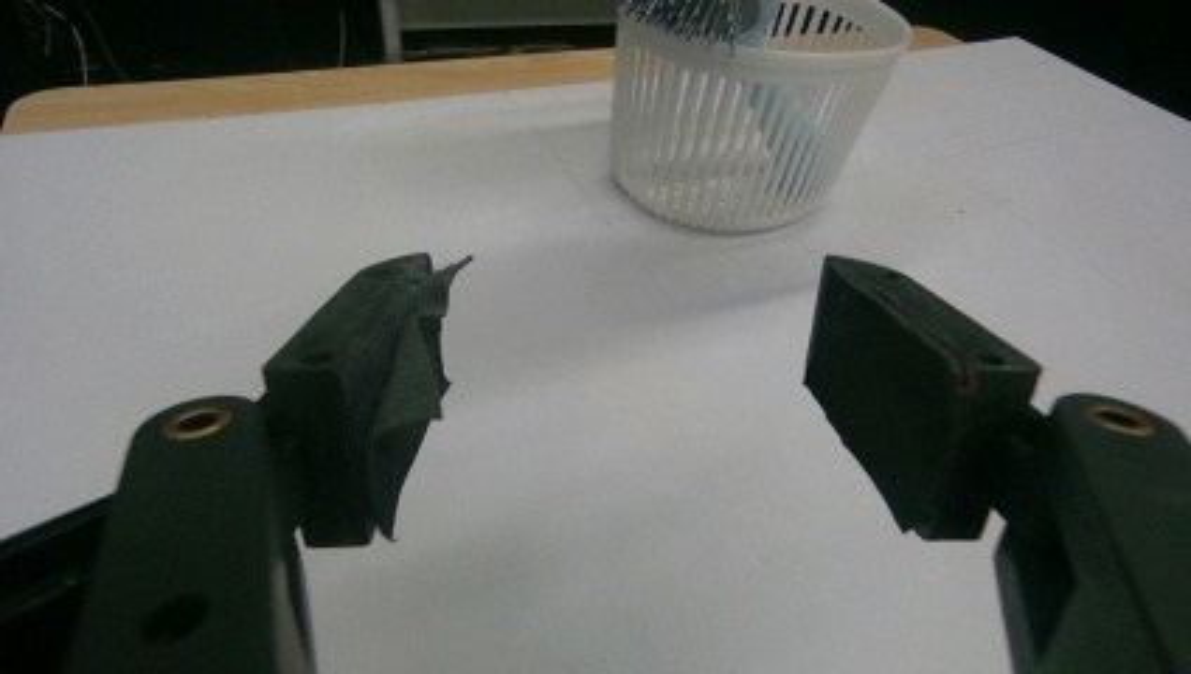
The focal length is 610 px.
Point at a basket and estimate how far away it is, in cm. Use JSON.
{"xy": [751, 119], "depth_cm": 26.3}
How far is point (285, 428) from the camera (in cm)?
7.5
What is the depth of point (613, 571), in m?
0.184
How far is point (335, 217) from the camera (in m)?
0.288
